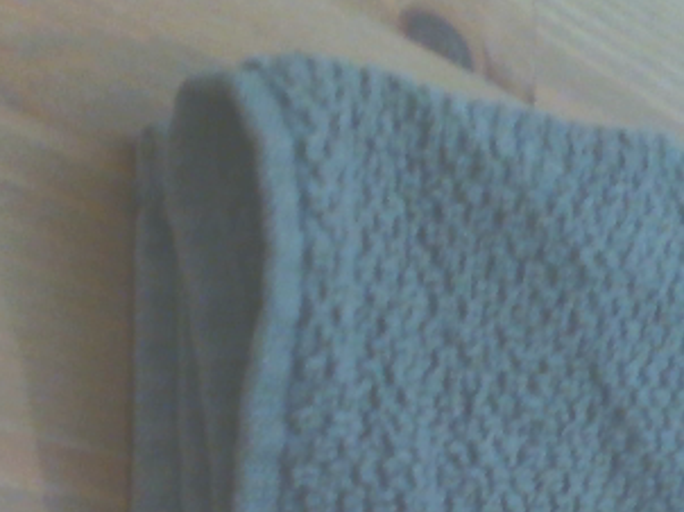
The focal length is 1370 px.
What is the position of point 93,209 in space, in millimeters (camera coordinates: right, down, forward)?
(-35, -6, 192)

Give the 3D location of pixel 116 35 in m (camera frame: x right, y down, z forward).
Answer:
(-0.033, -0.032, 0.204)

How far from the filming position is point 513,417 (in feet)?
0.674

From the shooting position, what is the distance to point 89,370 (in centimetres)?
18.3

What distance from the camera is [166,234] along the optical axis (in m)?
0.193

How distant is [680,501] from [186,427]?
0.292ft

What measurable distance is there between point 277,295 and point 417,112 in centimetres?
4.3

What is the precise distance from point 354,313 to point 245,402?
22 mm

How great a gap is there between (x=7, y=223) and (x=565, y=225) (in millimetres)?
86

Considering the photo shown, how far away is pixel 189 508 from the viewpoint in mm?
177

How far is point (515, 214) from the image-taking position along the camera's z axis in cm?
21.1

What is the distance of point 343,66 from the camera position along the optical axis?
0.640ft

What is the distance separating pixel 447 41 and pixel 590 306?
65 mm

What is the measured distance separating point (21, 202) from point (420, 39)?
0.309ft

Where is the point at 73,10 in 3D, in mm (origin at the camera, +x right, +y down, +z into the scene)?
(-39, -35, 200)

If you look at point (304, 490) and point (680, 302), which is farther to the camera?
point (680, 302)

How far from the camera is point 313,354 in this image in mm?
179

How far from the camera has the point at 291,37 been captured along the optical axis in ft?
0.751

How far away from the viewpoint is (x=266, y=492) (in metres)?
0.172
